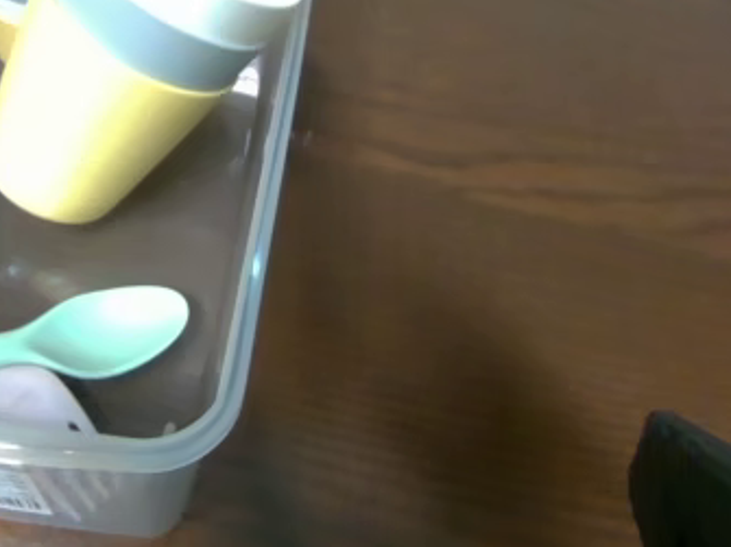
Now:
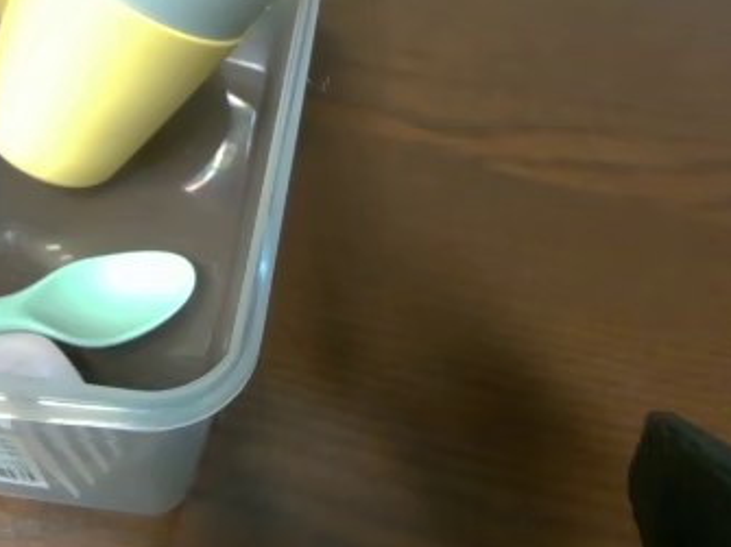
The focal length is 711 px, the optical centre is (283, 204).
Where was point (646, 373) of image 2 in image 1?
[616, 397]
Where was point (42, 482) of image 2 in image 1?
[47, 510]
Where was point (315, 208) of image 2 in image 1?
[303, 239]
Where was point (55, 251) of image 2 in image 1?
[57, 284]
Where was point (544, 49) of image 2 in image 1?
[525, 78]
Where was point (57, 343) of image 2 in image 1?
[59, 375]
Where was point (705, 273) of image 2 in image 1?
[675, 299]
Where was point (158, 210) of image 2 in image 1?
[154, 245]
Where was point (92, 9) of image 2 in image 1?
[91, 67]
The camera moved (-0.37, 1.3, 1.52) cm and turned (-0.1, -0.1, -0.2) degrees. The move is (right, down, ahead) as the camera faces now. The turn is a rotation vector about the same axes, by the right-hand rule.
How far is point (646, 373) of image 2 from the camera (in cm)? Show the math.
In image 1: (616, 397)
Lens distortion: small
Without the rotation = (616, 397) rotated by (0.1, 0.1, 0.2) degrees = (617, 397)
Parallax in x = 617 - 646 = -29 px
Pixels from centre = 617 - 283 = 334 px
Depth = (focal length · move right - pixels from centre · move ahead) / parallax = (711 · (-0.37) - 334 · 1.52) / (-29) = (-263.07 - 507.68) / (-29) = -770.75 / (-29) = 26.6 cm
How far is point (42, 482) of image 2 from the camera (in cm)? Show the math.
In image 1: (47, 510)
Lens distortion: small
Without the rotation = (47, 510) rotated by (0.1, 0.1, 0.2) degrees = (47, 508)
Parallax in y = 508 - 482 = 26 px
Pixels from centre = 508 - 204 = 304 px
Depth = (focal length · move down - pixels from centre · move ahead) / parallax = (711 · 1.3 - 304 · 1.52) / 26 = (924.3 - 462.08) / 26 = 462.22 / 26 = 17.8 cm
